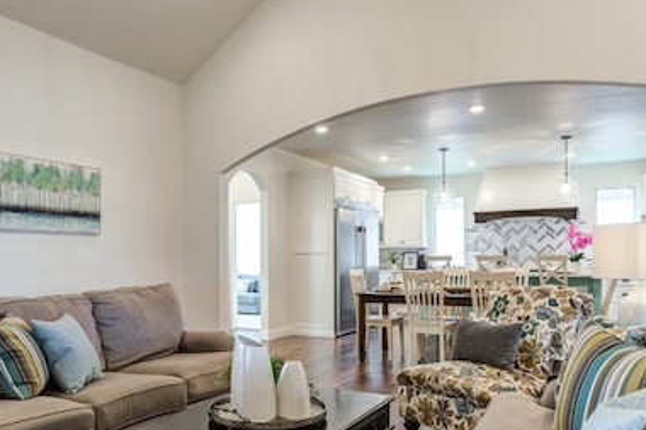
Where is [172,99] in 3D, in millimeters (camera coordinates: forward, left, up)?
(5584, 1462, 1113)

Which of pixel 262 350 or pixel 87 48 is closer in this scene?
pixel 262 350

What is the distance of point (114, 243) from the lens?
192 inches

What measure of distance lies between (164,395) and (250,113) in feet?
9.72

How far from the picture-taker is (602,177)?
9.54 meters

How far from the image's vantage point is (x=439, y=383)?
3.32m

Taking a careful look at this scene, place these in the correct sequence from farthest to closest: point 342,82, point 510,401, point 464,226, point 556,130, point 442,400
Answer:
point 464,226 → point 556,130 → point 342,82 → point 442,400 → point 510,401

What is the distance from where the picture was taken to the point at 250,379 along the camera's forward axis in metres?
2.21

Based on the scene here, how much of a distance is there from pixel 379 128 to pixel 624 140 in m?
3.28

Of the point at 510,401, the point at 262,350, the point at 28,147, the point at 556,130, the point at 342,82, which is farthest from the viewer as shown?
the point at 556,130

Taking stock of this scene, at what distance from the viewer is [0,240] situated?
390 cm

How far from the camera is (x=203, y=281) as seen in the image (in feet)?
18.0

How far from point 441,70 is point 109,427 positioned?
3.41m

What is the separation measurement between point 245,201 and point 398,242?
10.2 feet

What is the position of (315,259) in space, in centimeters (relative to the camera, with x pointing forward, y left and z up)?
(810, 12, -62)

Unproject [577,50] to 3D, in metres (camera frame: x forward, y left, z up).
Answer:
(4.30, -1.71, 1.12)

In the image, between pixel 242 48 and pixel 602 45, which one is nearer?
pixel 602 45

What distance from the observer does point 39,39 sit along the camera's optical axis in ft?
13.9

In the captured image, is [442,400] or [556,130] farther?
[556,130]

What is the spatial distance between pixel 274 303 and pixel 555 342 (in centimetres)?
473

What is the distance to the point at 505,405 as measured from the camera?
2.61 metres

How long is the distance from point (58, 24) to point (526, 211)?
23.7 feet

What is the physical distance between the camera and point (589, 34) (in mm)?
4285
